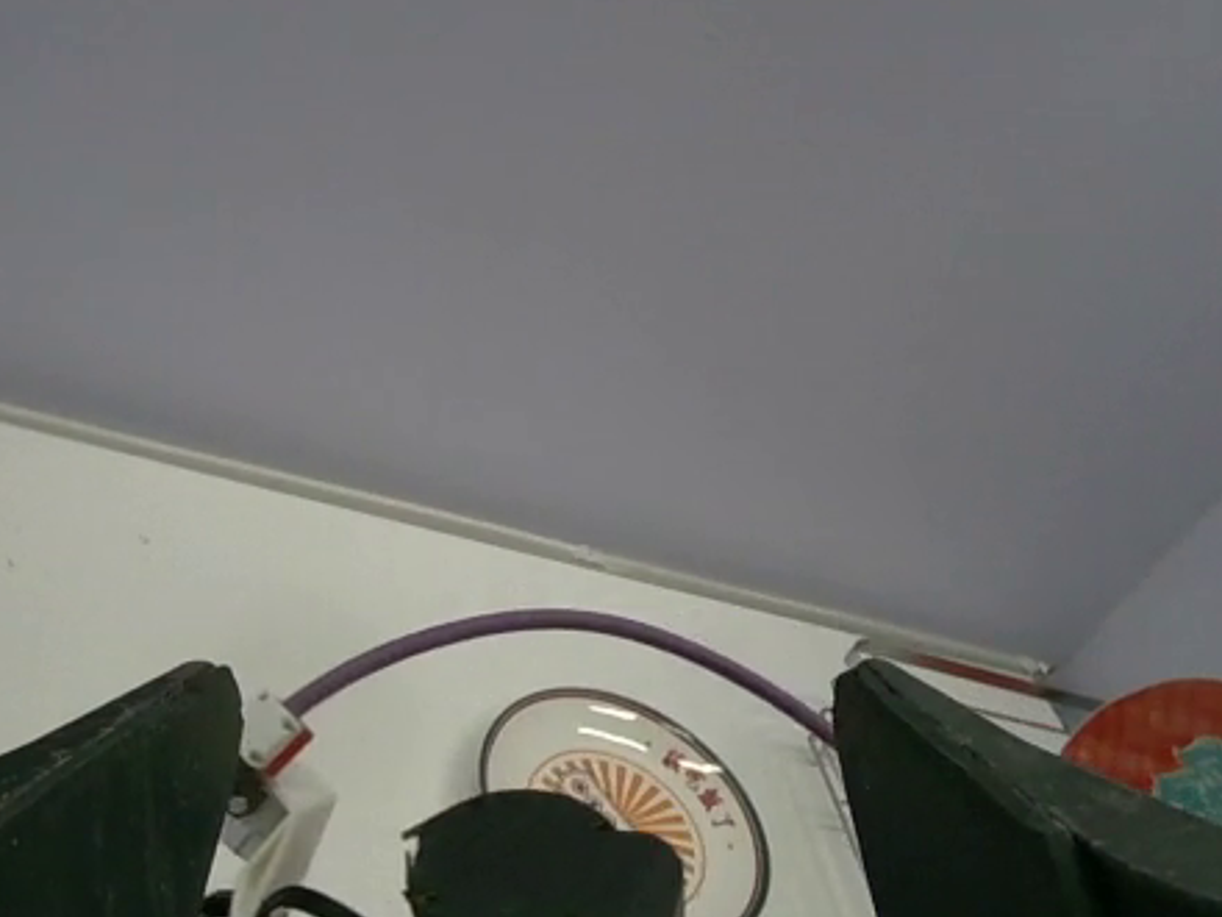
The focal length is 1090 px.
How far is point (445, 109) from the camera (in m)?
0.688
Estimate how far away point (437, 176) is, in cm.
71.3
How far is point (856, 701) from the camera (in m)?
0.146
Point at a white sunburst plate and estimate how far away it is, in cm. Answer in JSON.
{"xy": [606, 751], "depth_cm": 72.5}
